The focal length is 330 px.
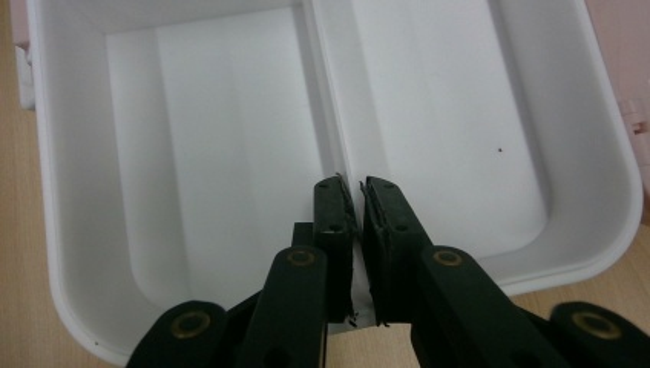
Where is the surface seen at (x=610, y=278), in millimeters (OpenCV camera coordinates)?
(188, 62, 217)

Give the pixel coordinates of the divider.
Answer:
(325, 92)

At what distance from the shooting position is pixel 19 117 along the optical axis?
0.221m

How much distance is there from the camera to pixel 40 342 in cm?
20.3

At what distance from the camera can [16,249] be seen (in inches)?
8.30

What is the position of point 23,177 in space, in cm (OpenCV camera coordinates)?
(-19.7, -0.4, 21.6)

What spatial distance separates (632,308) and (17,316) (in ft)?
1.276

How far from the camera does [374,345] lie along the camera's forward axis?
20.7cm

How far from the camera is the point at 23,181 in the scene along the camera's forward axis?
21.6cm

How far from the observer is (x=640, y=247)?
22.0 centimetres

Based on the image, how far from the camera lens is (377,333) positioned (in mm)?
208

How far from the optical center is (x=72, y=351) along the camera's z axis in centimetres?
20.2
